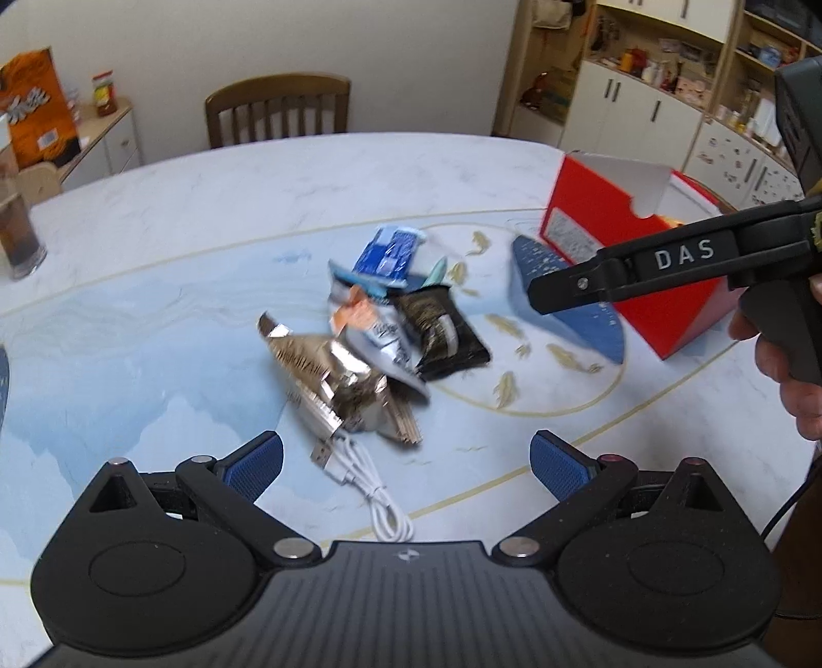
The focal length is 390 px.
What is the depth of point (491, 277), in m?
0.35
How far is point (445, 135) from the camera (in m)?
0.64
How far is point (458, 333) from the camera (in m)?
0.26
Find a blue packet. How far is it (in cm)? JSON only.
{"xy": [386, 258], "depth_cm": 32.8}
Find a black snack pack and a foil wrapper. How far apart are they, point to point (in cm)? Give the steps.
Black snack pack: pixel (449, 344), depth ≈ 25.7 cm
Foil wrapper: pixel (338, 390), depth ≈ 20.1 cm
Gap in the image plane ≈ 6.9 cm
Depth gap = 25.7 - 20.1 = 5.6 cm
Distance = sqrt(gap in the image plane^2 + depth gap^2) = sqrt(6.9^2 + 5.6^2) = 8.9 cm
